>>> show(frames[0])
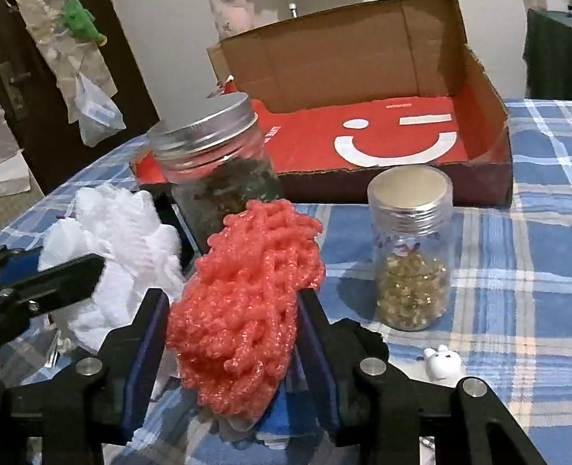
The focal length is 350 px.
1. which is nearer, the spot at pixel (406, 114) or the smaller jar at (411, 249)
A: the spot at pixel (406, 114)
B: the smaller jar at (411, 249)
B
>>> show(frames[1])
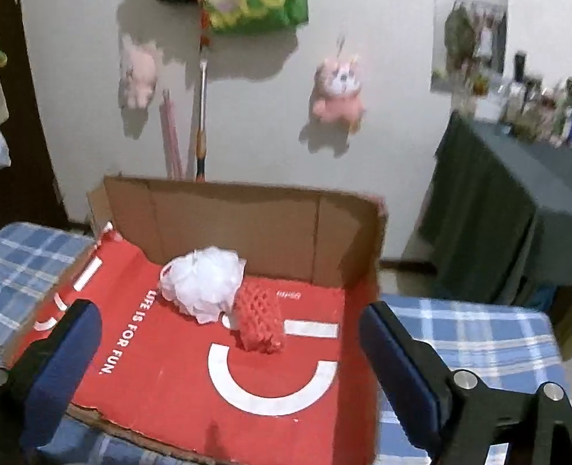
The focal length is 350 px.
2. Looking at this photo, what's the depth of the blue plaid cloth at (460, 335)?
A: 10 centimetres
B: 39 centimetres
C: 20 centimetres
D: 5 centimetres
B
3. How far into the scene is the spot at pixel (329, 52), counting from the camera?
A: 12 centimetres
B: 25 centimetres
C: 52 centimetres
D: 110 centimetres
D
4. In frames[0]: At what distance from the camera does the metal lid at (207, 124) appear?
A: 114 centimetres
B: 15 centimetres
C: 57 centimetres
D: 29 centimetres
B
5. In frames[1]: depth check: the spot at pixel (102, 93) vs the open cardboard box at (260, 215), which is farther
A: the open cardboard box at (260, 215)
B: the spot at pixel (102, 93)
B
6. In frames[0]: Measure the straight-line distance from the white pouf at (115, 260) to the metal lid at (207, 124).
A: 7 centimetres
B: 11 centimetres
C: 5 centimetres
A
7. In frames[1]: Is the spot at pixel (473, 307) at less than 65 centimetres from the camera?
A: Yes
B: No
A
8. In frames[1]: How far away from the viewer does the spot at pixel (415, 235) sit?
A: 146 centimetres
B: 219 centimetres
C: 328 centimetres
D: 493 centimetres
A
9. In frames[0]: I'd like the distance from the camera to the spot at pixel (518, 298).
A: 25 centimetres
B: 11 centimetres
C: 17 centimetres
C
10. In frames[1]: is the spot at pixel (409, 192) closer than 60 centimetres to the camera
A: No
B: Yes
A
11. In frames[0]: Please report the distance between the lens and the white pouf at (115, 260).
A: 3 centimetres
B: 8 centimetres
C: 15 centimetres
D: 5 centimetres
C
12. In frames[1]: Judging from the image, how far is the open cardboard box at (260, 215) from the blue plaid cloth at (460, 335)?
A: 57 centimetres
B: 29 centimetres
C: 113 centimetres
B
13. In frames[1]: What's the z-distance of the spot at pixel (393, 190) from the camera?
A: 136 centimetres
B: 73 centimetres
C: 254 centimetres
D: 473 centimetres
A
